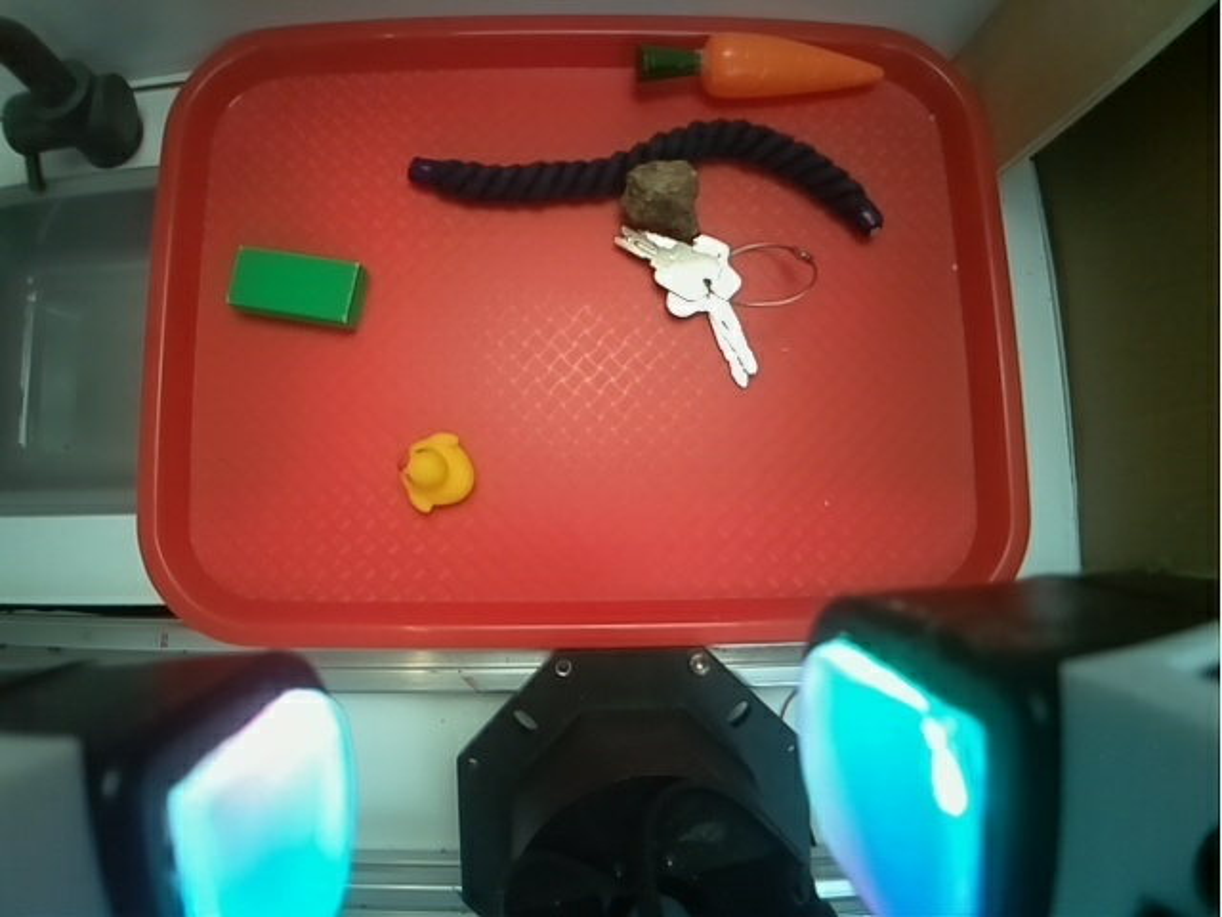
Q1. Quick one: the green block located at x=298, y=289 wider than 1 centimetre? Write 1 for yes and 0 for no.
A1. 1

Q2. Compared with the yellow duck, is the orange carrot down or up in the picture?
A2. up

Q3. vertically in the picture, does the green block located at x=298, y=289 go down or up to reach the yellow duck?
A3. down

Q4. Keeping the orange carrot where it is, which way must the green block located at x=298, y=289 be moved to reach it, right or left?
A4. right

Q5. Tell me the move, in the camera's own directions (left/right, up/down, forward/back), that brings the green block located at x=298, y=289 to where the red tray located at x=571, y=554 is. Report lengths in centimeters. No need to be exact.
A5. 12 to the right, 12 down, 1 forward

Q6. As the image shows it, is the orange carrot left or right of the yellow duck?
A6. right

